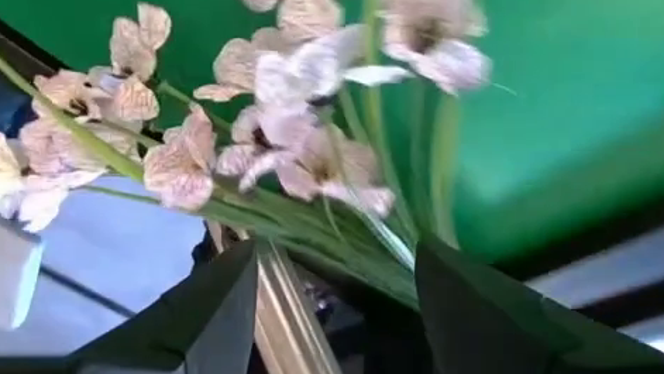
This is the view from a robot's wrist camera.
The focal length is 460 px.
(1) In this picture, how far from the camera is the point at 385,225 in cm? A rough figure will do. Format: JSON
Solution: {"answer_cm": 14}
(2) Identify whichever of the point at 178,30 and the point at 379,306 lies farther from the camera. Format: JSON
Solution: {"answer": "point at 379,306"}
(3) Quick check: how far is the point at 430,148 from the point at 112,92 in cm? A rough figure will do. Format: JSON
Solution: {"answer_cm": 10}
